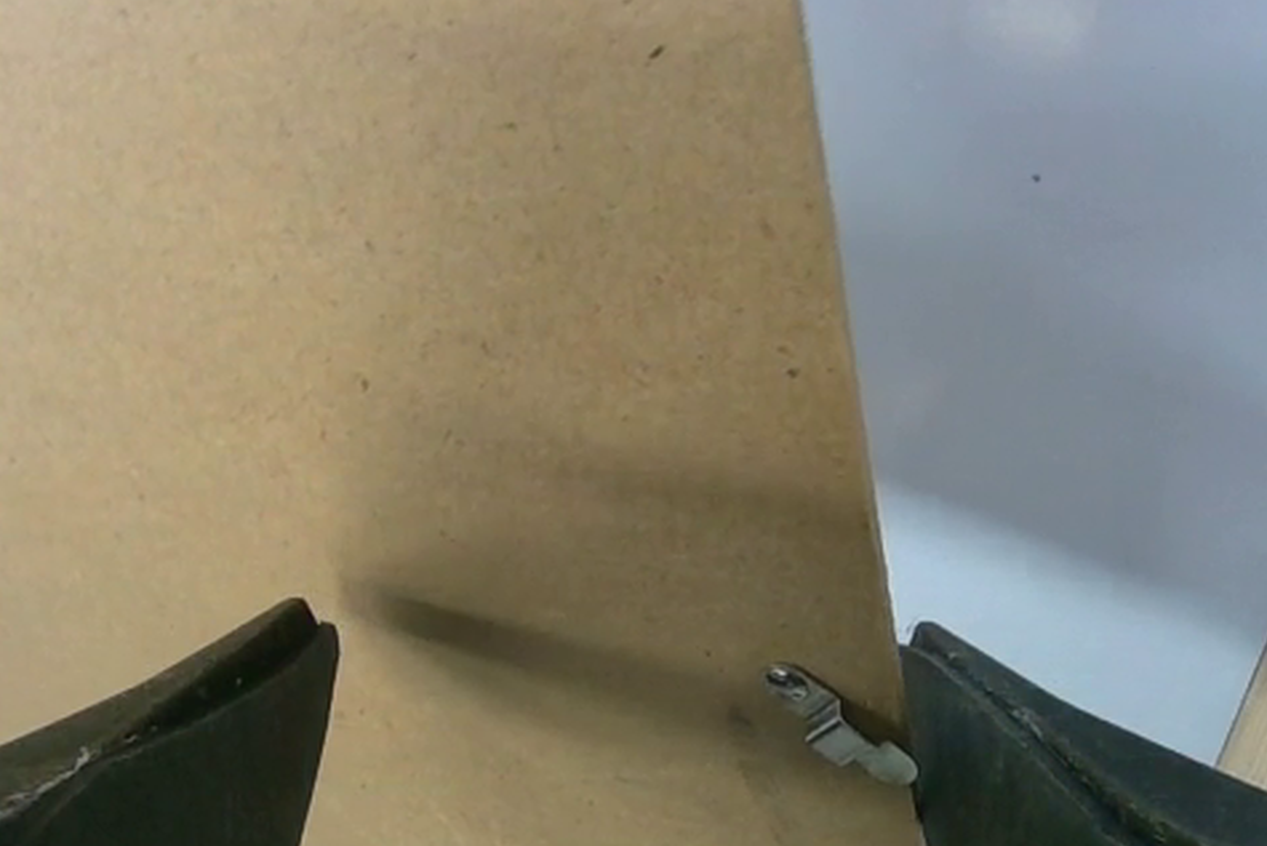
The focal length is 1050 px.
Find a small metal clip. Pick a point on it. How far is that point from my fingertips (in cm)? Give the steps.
Where the fingertips would meet: pixel (610, 641), depth ≈ 14.9 cm
Small metal clip: pixel (793, 684), depth ≈ 12.9 cm
Ahead = object depth − fingertip depth = 12.9 − 14.9 = -2.0 cm
Right of the fingertips ≈ 2.3 cm
Down from the fingertips ≈ 0.3 cm
Distance = √(ahead² + right² + down²) = √((-2.0)² + 2.3² + 0.3²) = 3.1 cm
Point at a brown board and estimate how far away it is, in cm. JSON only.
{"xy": [332, 230], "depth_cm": 11.6}
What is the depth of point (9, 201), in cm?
13.5
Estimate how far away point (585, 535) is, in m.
0.128
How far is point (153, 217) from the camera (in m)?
0.126
